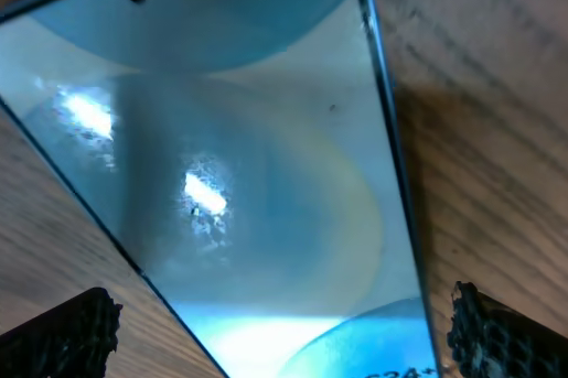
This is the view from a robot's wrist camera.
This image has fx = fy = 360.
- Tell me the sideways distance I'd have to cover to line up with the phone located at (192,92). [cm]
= left 1.8
